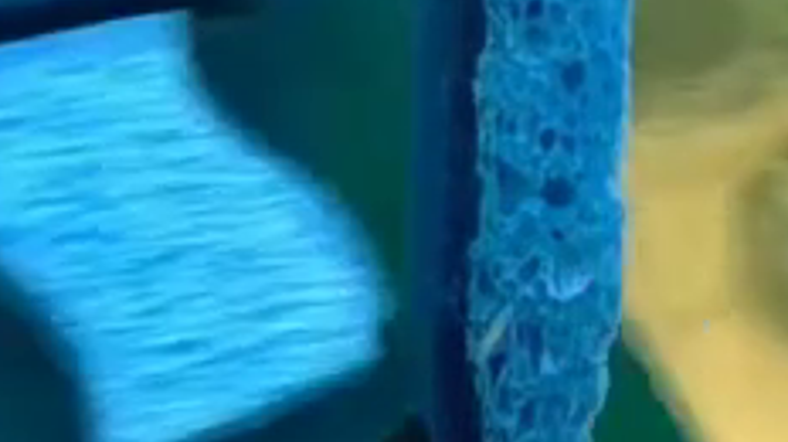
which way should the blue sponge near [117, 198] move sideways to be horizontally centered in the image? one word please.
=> Right
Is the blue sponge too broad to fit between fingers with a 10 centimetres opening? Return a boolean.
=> False
